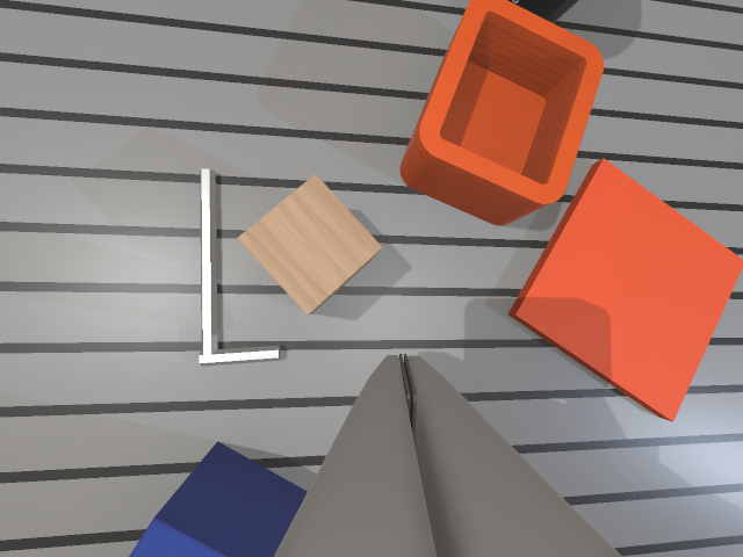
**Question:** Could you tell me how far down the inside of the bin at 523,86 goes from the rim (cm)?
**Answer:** 3

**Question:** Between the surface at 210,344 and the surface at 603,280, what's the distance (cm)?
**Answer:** 19

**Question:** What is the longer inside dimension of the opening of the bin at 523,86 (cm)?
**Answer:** 6

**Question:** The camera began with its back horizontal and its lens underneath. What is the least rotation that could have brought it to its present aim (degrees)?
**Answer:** 9

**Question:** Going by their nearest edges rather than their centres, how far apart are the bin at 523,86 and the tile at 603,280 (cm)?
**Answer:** 2

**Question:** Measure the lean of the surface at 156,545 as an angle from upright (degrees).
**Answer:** 90

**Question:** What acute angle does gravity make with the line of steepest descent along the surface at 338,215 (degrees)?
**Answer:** 90

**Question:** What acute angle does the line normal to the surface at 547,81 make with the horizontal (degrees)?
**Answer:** 0

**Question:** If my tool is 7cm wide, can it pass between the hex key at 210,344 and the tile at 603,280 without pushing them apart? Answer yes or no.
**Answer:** Yes

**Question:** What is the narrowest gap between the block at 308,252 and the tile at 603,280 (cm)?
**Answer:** 7

